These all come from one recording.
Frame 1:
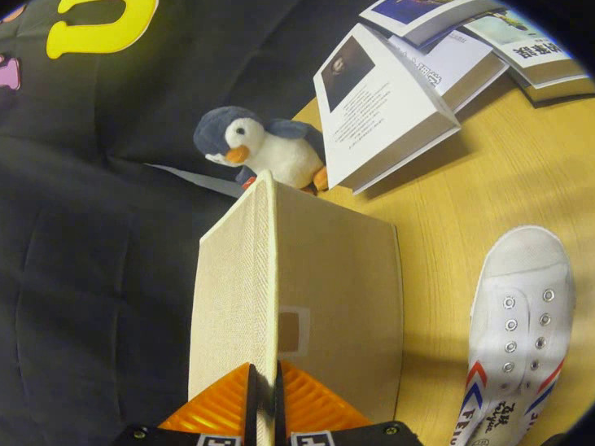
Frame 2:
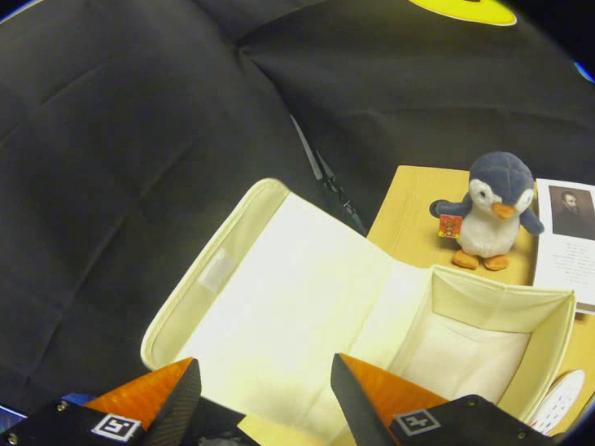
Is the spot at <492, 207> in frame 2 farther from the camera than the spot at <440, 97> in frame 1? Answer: Yes.
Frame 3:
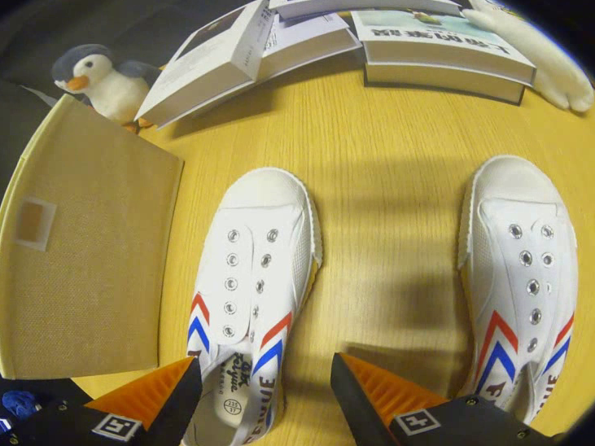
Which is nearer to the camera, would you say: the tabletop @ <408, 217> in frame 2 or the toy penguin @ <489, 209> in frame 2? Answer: The toy penguin.
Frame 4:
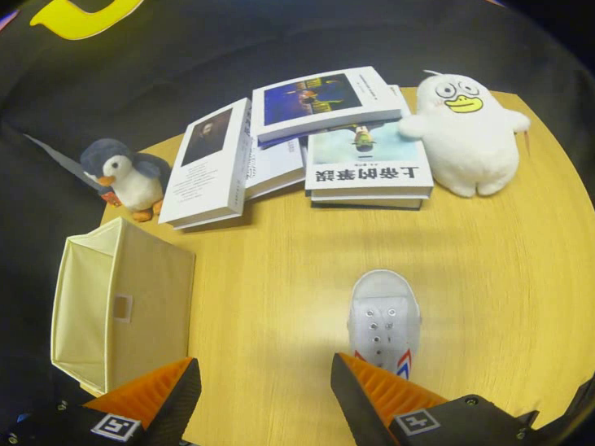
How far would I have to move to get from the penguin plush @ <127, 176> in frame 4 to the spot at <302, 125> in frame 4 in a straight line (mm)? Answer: Around 345 millimeters.
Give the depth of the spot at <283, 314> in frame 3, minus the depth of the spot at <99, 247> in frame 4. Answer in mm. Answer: -232 millimeters.
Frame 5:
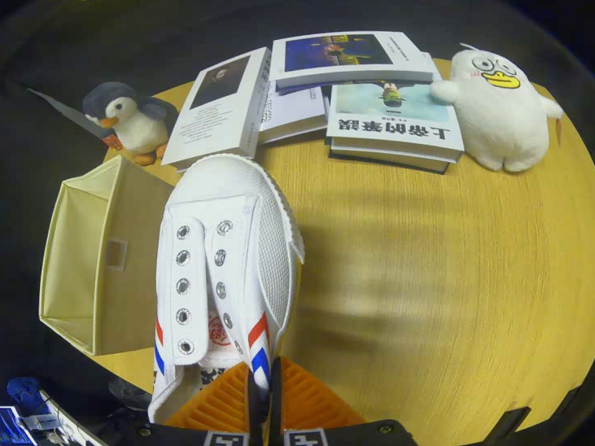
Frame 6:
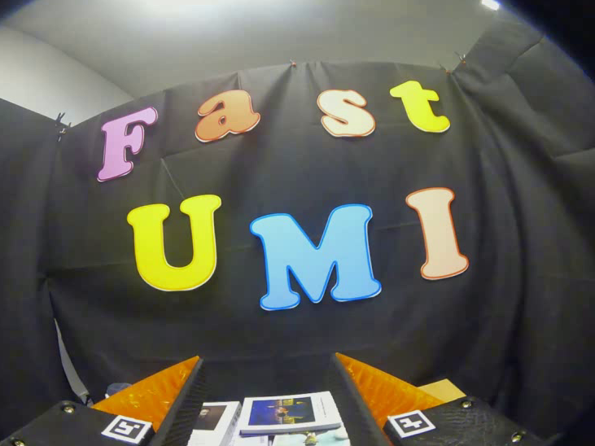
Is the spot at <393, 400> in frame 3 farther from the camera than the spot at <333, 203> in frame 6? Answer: No.
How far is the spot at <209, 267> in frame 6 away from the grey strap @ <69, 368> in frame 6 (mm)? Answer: Around 992 millimeters.
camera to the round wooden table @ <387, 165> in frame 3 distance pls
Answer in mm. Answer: Around 209 millimeters.
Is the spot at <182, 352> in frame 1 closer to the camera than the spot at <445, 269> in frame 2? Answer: No.
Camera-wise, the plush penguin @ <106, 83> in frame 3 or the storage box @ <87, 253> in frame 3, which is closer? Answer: The storage box.
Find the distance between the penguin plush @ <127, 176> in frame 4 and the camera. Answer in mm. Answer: Around 441 millimeters.
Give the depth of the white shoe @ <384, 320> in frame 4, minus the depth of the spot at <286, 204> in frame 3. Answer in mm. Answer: 98 millimeters.
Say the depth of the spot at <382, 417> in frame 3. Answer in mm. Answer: Around 70 millimeters.
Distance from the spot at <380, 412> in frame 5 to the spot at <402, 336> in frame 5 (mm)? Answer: Around 132 millimeters.
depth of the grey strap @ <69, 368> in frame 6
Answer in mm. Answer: Around 708 millimeters.
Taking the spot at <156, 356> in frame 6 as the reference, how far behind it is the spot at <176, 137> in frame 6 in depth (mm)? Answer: Around 154 millimeters.
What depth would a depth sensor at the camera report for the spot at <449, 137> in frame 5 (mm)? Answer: Around 273 millimeters.
